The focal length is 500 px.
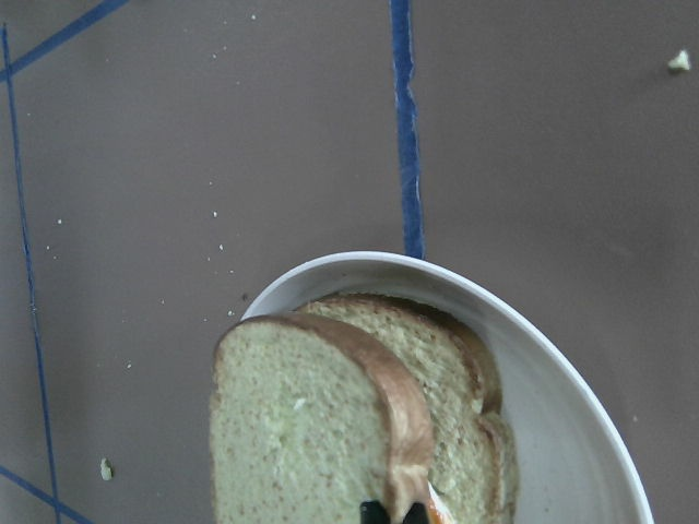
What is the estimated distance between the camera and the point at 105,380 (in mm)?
391

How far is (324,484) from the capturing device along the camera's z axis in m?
0.164

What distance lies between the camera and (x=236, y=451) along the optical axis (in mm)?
195

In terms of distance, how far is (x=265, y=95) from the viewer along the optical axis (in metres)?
0.259

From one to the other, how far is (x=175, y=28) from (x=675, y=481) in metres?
0.326

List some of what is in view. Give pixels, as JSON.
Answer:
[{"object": "orange-and-white egg", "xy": [437, 504]}]

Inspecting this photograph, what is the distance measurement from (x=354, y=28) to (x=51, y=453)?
0.467 meters

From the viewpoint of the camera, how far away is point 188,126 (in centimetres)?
29.9

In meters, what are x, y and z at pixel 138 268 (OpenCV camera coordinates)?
(-0.146, 0.005, 0.348)

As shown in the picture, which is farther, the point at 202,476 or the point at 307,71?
the point at 202,476

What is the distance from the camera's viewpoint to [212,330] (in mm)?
305

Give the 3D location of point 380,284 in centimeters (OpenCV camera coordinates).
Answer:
(1.2, 1.0, 20.7)

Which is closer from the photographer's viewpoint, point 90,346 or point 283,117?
point 283,117

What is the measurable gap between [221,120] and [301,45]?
0.223ft

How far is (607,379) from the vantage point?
0.174 metres

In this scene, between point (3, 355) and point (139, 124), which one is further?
point (3, 355)

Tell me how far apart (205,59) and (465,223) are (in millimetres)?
182

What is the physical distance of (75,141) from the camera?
38.3 cm
